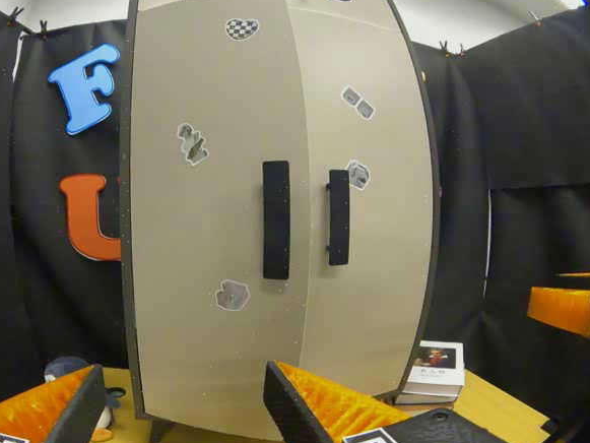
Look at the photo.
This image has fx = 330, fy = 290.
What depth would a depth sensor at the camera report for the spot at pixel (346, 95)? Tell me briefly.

It's 17.3 inches away.

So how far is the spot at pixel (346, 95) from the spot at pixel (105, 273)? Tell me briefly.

approx 35.6 inches

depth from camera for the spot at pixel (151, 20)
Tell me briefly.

Looks like 15.4 inches.

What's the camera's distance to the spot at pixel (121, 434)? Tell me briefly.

The camera is 17.8 inches from the spot at pixel (121, 434).

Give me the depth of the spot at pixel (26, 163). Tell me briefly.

I'd say 29.8 inches.

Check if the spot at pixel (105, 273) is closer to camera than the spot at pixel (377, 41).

nope

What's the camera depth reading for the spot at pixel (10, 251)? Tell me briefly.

It's 27.8 inches away.

